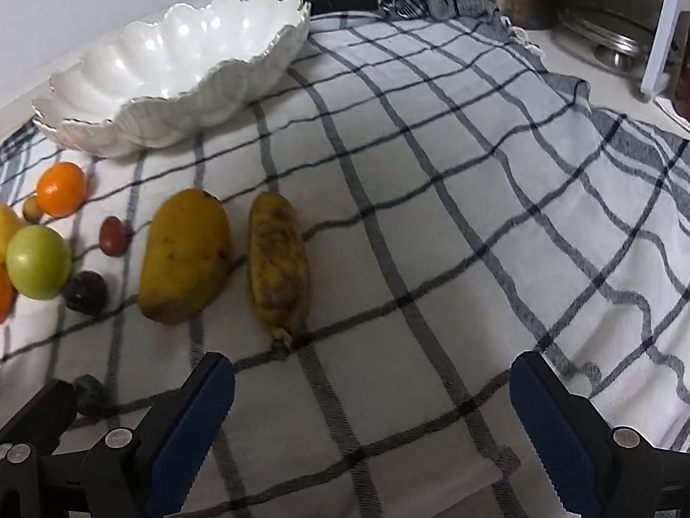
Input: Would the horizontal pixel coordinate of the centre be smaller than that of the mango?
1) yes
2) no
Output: 2)
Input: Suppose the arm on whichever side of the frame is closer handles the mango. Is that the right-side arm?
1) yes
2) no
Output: 2)
